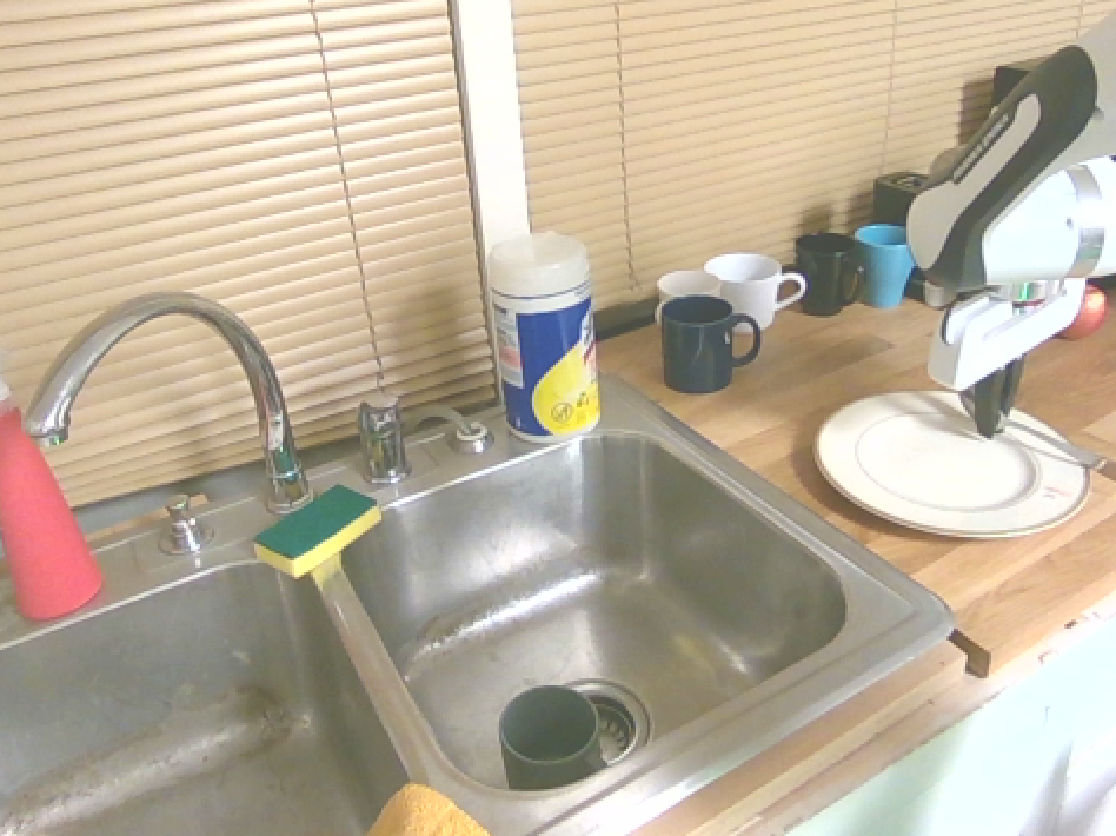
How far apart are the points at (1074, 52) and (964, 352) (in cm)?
32.7
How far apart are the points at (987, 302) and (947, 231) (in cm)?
17.2
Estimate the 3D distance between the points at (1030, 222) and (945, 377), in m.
0.194
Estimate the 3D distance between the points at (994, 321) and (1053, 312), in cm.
10.3
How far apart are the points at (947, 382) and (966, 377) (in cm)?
1.7
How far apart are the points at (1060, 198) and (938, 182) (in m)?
0.090
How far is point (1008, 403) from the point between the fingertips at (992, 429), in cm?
3.8
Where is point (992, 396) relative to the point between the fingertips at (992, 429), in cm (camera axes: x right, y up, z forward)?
-1.6, 3.7, -3.4
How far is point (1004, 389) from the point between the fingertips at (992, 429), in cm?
6.0
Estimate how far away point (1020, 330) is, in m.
0.882
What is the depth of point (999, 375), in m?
0.902
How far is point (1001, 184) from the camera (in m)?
0.649
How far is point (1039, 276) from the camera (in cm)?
73.6
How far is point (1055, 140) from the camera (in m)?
0.594
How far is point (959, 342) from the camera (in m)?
0.836
